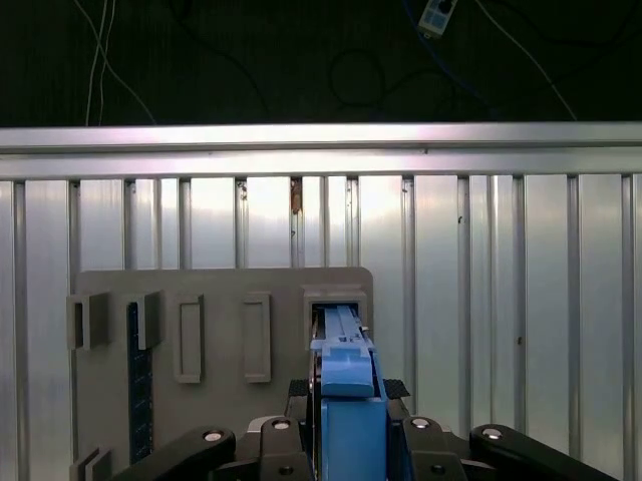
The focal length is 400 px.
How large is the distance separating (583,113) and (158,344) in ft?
4.159

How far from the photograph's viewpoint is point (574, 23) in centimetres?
110.6

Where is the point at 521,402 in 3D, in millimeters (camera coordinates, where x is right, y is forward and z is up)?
(146, 284, -113)

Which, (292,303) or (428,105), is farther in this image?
(428,105)

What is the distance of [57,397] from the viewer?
0.282 meters

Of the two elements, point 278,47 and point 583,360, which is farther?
point 278,47

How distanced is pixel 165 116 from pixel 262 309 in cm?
101.7

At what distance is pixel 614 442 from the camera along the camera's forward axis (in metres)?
0.282

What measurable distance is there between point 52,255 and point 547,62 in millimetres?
1280

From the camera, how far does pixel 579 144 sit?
0.281 m

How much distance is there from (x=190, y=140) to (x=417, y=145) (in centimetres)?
16.2

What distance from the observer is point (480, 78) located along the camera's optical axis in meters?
1.104

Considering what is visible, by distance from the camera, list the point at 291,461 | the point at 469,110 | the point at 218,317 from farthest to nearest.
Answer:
the point at 469,110 → the point at 218,317 → the point at 291,461

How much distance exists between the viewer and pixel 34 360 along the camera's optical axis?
28.2cm

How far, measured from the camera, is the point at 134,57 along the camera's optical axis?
3.648 feet

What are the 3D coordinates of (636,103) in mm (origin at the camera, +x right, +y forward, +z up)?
(891, 1104, 396)

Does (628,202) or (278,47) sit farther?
(278,47)

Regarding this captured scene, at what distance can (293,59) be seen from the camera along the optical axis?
3.629 feet

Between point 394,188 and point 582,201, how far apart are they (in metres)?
0.135

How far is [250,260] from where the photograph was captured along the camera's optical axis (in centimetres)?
28.2

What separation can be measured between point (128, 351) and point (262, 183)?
0.140 metres

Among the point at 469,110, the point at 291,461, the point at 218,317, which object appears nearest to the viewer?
the point at 291,461

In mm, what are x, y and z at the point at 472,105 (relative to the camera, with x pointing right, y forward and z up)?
(431, 1105, 389)
